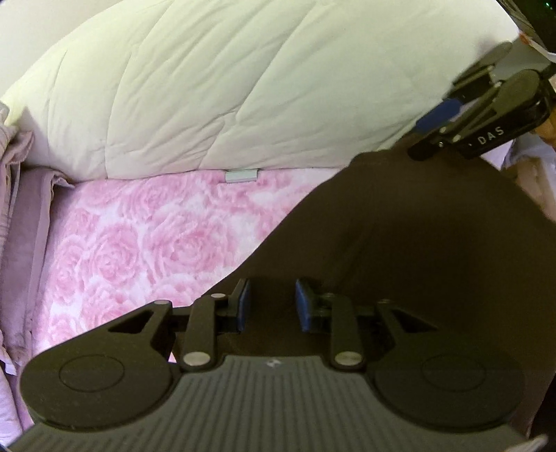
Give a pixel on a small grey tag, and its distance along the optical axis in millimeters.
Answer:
(242,175), 358 millimeters

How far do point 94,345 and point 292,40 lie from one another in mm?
240

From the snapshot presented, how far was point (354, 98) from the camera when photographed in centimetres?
21.7

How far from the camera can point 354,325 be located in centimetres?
8.3

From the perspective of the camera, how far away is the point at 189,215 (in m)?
0.358

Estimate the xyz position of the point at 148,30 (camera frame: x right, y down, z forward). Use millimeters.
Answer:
(-126, -194, 179)

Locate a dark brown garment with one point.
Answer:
(400, 222)

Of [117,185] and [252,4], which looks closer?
[252,4]

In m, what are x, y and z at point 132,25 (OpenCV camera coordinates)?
(-0.145, -0.202, 0.172)

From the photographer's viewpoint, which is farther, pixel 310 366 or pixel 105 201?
pixel 105 201

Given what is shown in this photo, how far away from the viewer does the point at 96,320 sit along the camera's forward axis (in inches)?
12.35

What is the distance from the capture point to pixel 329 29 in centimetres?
17.0

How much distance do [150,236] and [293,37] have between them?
319 mm

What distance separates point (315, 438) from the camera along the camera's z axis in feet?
0.126

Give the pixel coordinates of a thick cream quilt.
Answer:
(243, 87)

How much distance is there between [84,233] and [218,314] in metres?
0.423

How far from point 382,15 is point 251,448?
0.913 feet

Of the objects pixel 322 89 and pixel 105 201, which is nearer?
pixel 322 89

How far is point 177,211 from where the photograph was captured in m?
0.364

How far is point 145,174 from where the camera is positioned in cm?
38.1

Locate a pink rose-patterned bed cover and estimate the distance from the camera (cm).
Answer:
[139, 243], 35.4 cm
